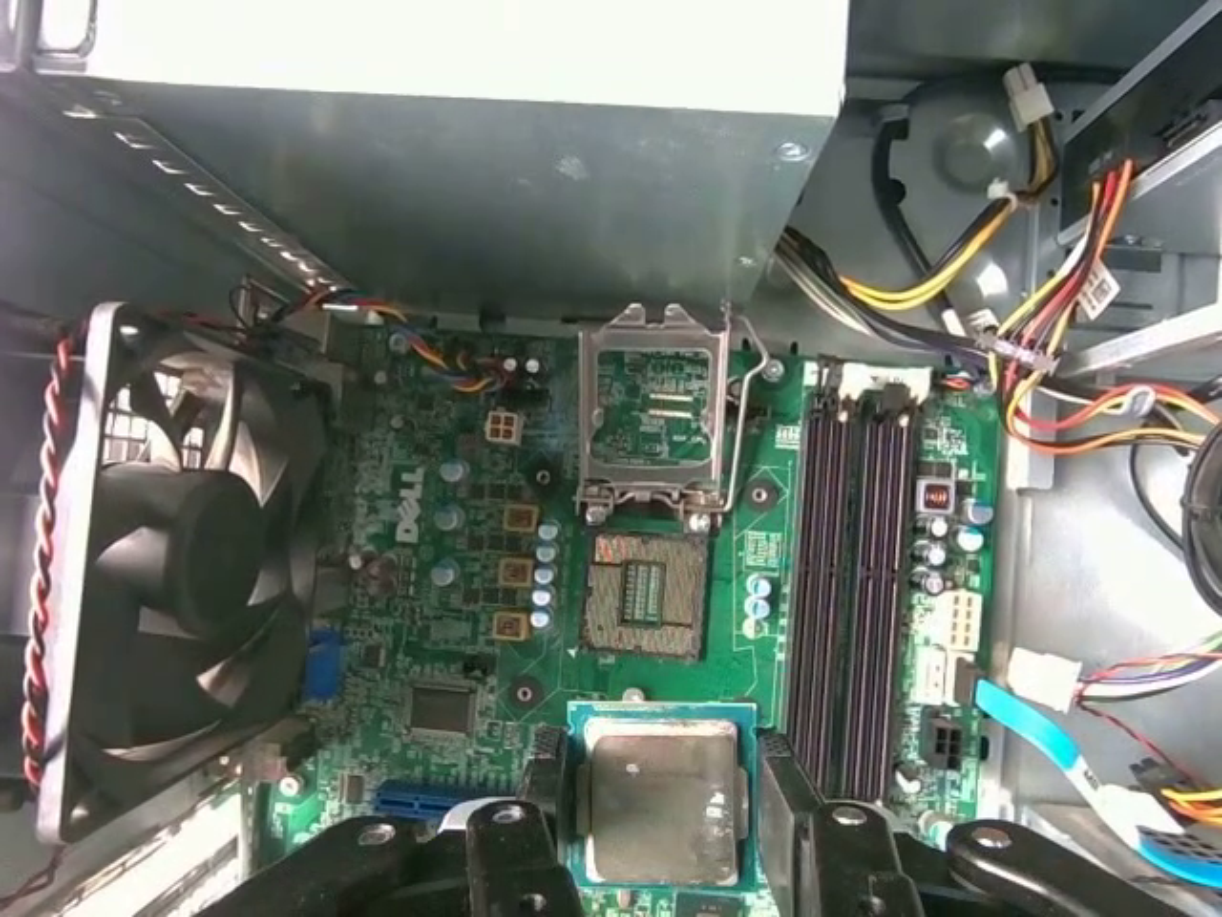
The breadth of the square processor socket at pixel (x=648, y=598) is about 4.0 centimetres.
Seen from the camera, of the square processor socket at pixel (x=648, y=598) and the cpu at pixel (x=659, y=799) the further one is the square processor socket.
The distance from the cpu at pixel (x=659, y=799) to the black bladed cooling fan at pixel (x=174, y=575) is 10.8 centimetres.
Along the camera's viewing axis, the black bladed cooling fan at pixel (x=174, y=575) is 15.2 centimetres out.
